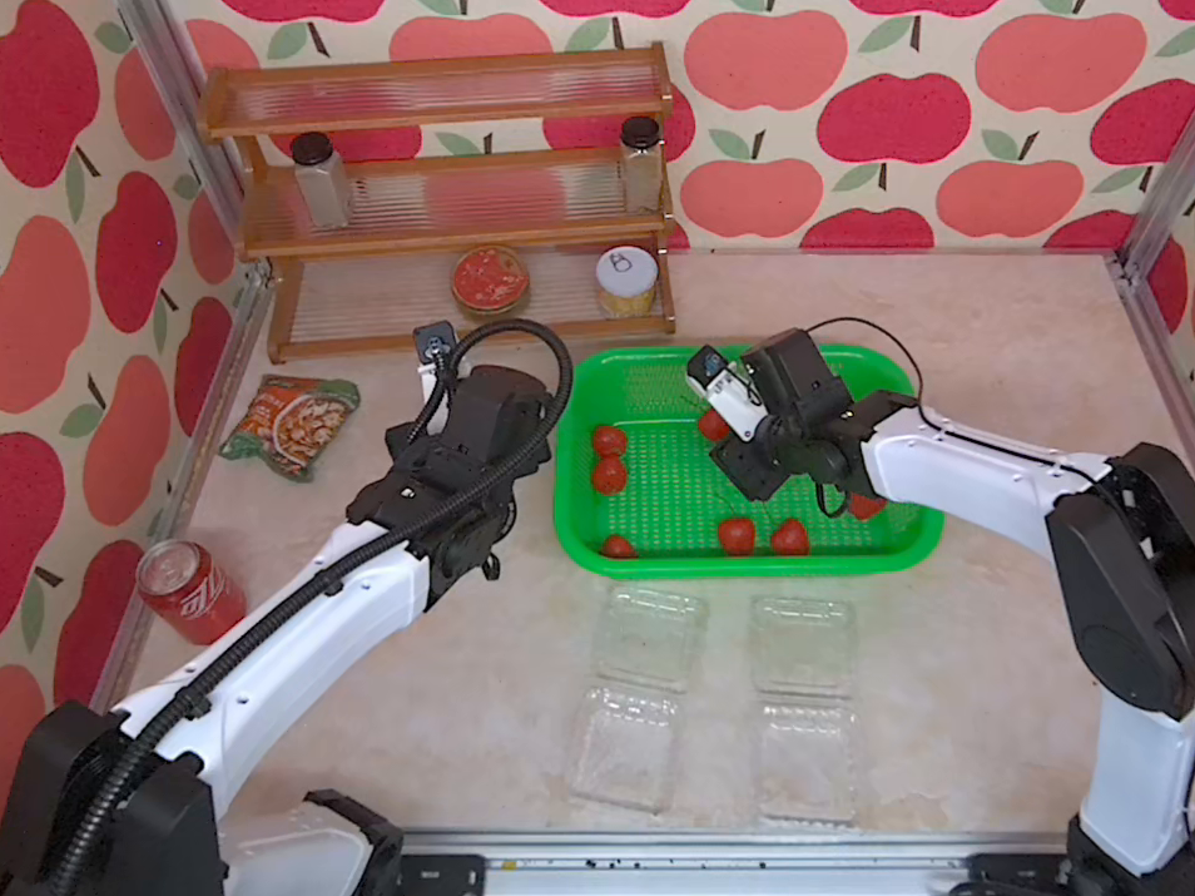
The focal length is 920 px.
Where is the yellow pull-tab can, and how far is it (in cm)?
(628, 277), 112.5 cm
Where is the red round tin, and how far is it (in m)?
(487, 285), 1.140 m
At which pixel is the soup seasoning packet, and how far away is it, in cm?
(292, 422), 104.2 cm
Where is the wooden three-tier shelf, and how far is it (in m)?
(454, 198), 1.184 m
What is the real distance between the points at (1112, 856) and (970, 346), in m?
0.612
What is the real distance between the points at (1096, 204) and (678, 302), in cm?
57.0
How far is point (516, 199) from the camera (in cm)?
119.5
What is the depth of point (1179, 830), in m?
0.630
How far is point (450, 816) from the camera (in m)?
0.804
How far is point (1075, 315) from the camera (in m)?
1.173
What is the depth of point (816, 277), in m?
1.227
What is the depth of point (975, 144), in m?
1.154
